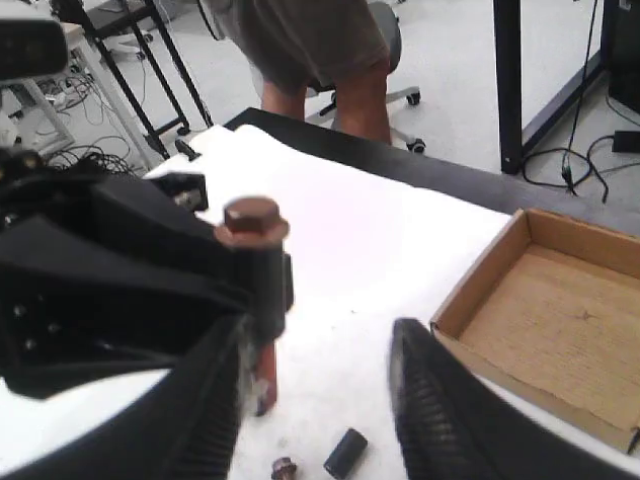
camera to pixel [78, 15] distance pls
Measure in cm. Answer: The camera is 171.7 centimeters from pixel [78, 15].
Need depth of pixel [98, 79] from the camera. Measure in cm. Answer: Close to 174.8 centimeters.
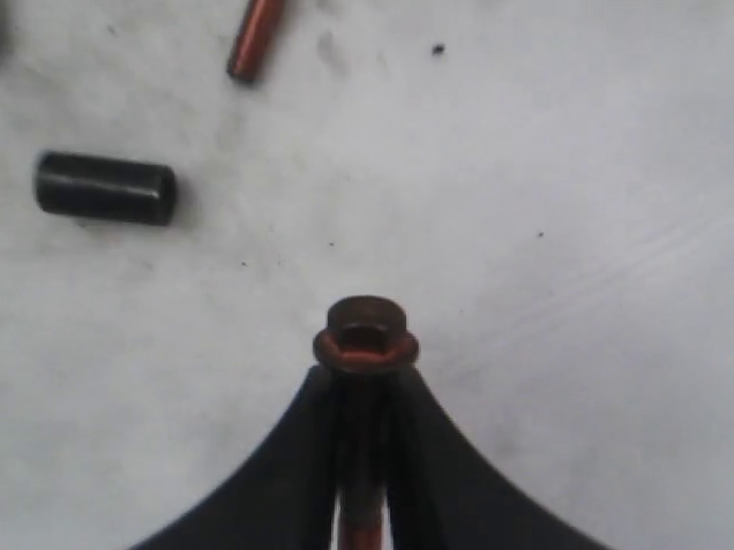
camera to pixel [141, 435] distance pls
Measure in cm. Answer: The camera is 19.6 centimeters from pixel [141, 435].
Need depth of pixel [698, 371] from the camera. Measure in cm. Answer: Close to 20.6 centimeters.
